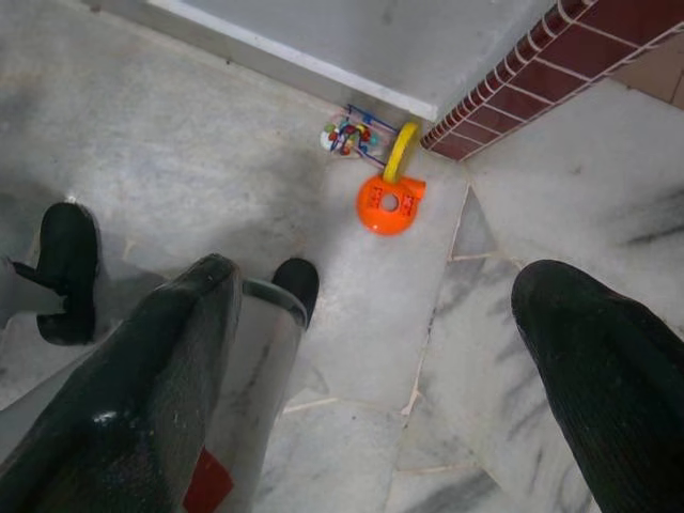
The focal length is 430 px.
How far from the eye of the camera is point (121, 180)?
61.9 cm

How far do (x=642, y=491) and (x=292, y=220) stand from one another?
58.9 cm

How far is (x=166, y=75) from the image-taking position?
24.42 inches

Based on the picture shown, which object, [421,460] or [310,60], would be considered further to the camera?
[421,460]

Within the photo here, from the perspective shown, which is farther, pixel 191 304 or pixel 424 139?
pixel 424 139

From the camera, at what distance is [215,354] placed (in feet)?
0.272

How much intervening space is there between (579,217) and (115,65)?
72.0 cm

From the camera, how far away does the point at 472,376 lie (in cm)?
65.1

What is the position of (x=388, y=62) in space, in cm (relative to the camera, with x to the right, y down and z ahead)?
(5.1, -20.8, 47.6)

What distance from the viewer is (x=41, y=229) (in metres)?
0.604

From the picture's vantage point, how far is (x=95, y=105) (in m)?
0.616

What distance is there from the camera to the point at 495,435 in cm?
65.2

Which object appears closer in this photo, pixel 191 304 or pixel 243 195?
pixel 191 304

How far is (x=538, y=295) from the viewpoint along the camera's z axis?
91mm

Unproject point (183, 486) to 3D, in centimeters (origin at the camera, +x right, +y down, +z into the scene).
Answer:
(-2.6, 3.9, 7.1)

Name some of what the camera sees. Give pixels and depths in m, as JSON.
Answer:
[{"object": "keys", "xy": [390, 191], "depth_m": 0.617}, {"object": "pale marble floor", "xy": [214, 182], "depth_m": 0.627}]

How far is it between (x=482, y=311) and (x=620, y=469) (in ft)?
2.006

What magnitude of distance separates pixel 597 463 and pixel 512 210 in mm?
626
